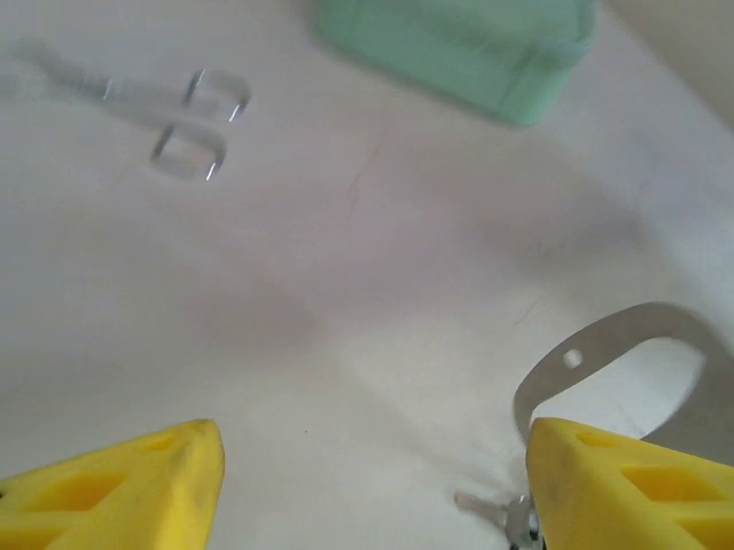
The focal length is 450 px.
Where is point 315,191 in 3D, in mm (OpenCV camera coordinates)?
(-39, -62, 339)

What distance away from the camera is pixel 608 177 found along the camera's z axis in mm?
451

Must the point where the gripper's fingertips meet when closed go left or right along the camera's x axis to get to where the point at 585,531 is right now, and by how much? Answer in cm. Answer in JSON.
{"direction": "right", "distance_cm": 3.3}

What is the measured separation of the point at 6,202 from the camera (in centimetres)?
27.0

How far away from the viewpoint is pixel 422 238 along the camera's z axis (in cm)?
34.3

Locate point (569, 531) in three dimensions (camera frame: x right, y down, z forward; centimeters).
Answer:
(3.5, 4.4, 7.6)

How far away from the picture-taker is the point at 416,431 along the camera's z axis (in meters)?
0.265

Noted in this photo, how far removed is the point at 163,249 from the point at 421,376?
7.11 inches

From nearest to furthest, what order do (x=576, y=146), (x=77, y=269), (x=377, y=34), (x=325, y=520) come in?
(x=325, y=520) < (x=77, y=269) < (x=377, y=34) < (x=576, y=146)

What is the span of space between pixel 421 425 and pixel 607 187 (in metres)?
0.321

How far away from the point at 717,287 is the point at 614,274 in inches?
4.53

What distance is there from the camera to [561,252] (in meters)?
0.376

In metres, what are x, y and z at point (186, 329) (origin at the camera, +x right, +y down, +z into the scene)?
(-0.105, 0.032, 0.259)

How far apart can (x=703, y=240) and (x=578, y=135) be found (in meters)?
0.160

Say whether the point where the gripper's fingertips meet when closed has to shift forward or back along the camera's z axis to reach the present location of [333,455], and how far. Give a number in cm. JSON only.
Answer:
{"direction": "forward", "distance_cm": 15.2}

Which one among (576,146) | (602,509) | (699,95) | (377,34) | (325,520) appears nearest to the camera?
(602,509)

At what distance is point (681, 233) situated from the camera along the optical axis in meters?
0.436

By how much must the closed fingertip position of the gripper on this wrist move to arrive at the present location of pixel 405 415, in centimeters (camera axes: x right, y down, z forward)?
(2.1, 4.9, 17.4)

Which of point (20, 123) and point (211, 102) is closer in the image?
point (20, 123)

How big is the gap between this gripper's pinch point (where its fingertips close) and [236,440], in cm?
16.7

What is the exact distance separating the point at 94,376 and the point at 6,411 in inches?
1.53

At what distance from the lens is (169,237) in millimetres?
286

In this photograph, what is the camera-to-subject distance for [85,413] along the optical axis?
0.224m

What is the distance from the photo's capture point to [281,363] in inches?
10.39

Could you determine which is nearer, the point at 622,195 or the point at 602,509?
the point at 602,509

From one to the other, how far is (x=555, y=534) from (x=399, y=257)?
0.830 feet

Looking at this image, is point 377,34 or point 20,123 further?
point 377,34
